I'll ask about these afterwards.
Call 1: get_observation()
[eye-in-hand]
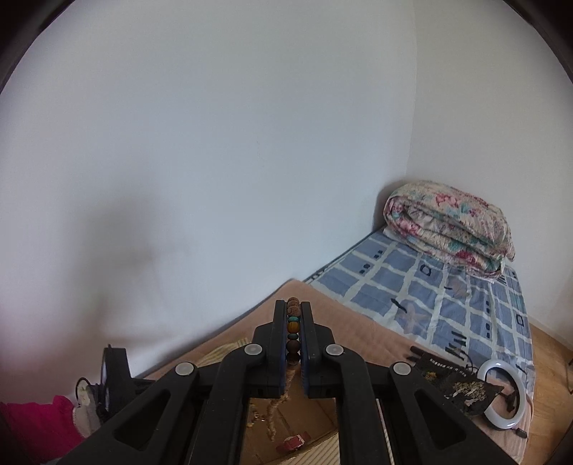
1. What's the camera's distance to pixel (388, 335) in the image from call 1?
523 mm
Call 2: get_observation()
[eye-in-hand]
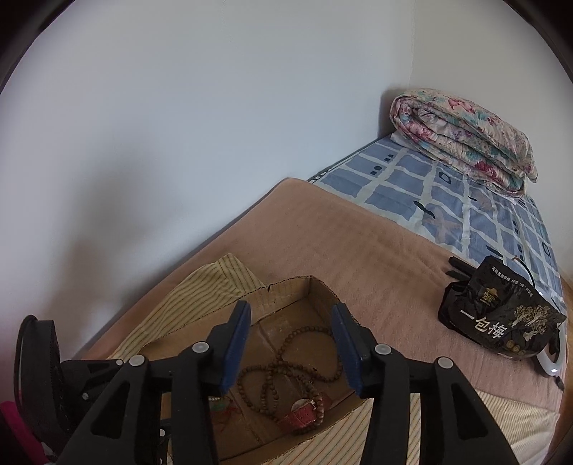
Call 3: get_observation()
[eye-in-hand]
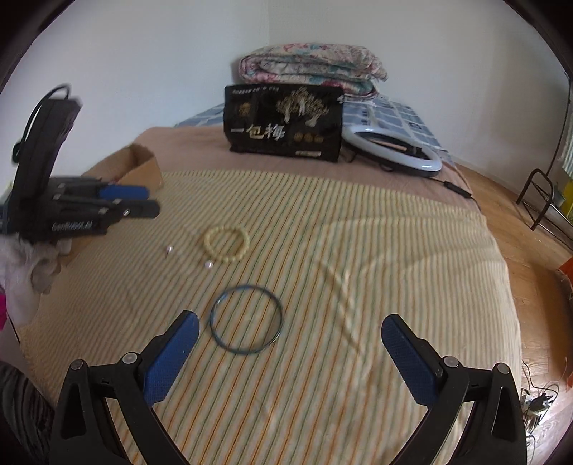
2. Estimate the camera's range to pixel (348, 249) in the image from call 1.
965 mm
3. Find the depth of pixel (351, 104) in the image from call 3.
853 mm
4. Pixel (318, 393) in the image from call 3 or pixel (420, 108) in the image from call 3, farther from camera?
Pixel (420, 108) in the image from call 3
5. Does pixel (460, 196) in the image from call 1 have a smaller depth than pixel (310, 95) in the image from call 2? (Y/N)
N
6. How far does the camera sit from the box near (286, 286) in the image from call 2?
279 mm
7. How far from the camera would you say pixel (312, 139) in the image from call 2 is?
528 mm
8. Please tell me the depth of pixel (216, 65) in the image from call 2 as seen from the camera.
238 mm
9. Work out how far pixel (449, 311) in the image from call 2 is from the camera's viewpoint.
268 mm
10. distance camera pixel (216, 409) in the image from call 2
210 mm
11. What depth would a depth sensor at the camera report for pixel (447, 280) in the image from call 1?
776 mm
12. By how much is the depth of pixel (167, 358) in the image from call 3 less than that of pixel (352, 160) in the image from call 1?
628 mm
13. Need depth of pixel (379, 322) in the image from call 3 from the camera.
190 mm
